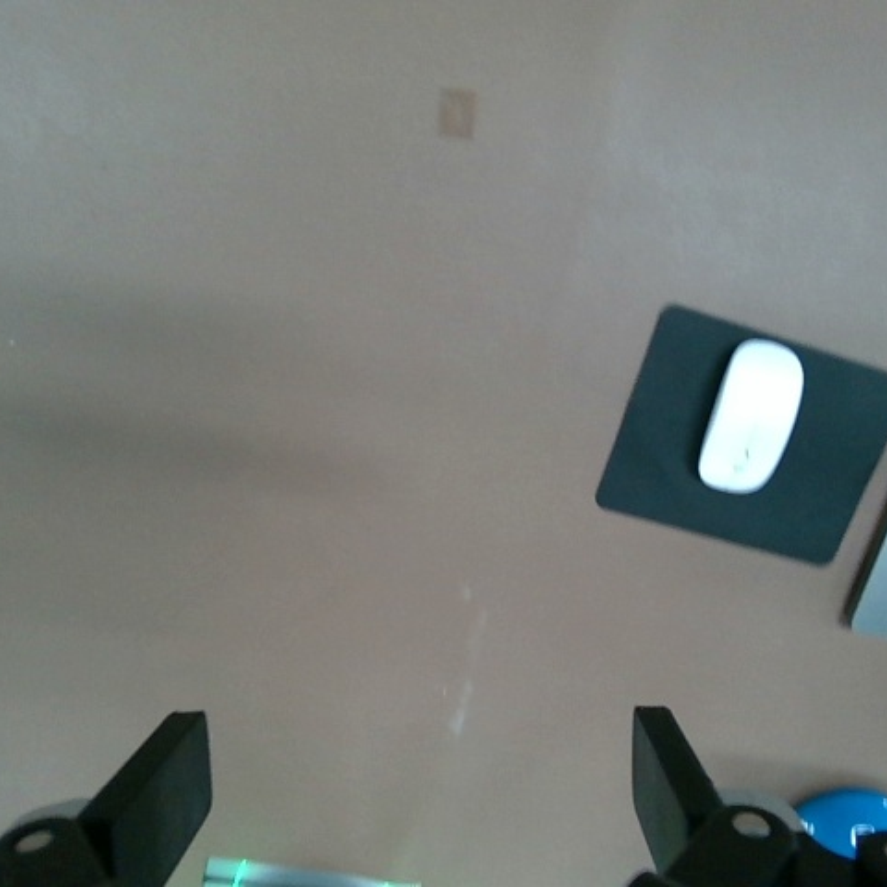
<question>Along the tool's pointing axis, how far past the tip is the mouse, in mm? Return JSON.</question>
<answer>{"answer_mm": 360}</answer>
<question>how far is the mouse off the gripper centerline, left or right, in mm? Return JSON. Positive means right.</question>
<answer>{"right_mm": 215}</answer>
<question>In the gripper's own coordinates, how far up or down is the mouse from its approach axis, in mm? Return JSON. Use signs: + is down.</question>
<answer>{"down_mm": -55}</answer>
